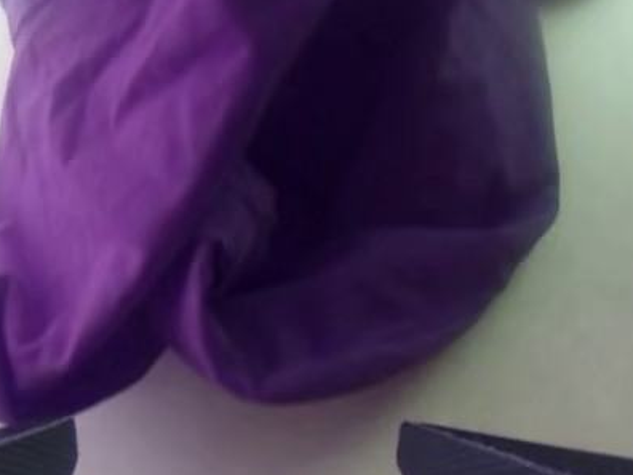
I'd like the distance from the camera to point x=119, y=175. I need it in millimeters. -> 121 mm
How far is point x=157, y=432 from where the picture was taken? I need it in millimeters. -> 179 mm
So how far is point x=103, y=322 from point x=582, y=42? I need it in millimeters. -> 229 mm
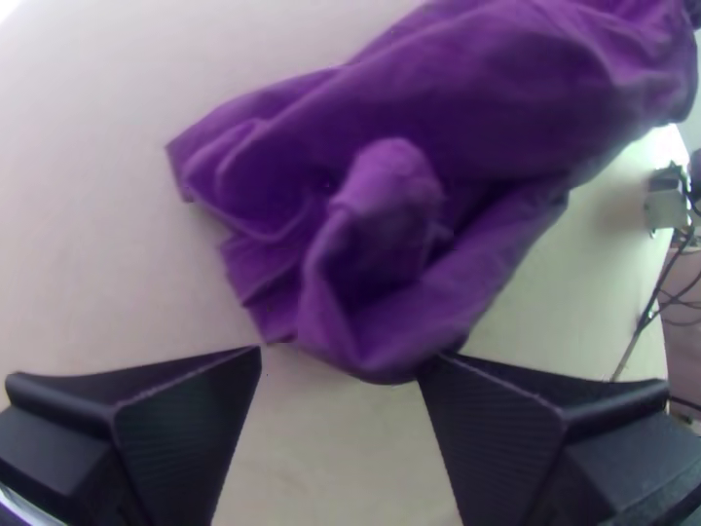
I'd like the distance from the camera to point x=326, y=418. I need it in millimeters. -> 209 mm
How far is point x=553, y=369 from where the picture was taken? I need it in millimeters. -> 259 mm
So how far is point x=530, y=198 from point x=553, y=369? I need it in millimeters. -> 220 mm
